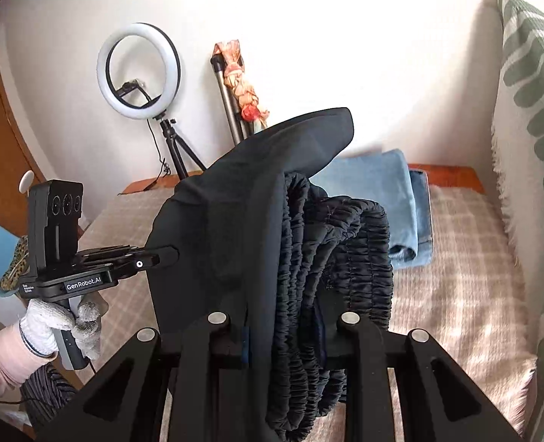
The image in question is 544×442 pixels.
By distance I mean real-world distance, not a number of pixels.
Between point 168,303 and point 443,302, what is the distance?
31.3 cm

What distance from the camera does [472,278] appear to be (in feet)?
0.757

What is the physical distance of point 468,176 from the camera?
1.196ft

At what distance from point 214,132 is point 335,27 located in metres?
0.379

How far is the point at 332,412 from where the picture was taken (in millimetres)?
185

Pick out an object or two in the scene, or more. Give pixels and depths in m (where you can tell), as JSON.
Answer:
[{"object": "green-and-white patterned pillow", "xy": [537, 164]}, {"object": "stand", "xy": [233, 99], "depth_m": 0.419}, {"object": "tripod", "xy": [140, 73], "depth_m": 0.459}, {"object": "pants", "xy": [240, 209]}]

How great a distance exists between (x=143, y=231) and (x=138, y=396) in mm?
563

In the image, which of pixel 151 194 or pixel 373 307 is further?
pixel 151 194

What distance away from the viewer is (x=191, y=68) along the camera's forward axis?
0.439m

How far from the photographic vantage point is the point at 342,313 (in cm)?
8.1

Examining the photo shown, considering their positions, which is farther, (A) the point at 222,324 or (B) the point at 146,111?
(B) the point at 146,111

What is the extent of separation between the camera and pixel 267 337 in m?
0.089

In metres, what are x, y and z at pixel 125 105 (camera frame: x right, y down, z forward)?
(-0.368, -0.284, 0.455)

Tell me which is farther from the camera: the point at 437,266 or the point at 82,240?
the point at 82,240

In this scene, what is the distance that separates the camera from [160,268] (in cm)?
21.2

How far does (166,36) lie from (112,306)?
0.550 m

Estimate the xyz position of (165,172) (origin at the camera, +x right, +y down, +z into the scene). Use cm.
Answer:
(-33.6, -15.0, 68.2)

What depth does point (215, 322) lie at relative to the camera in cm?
7.5
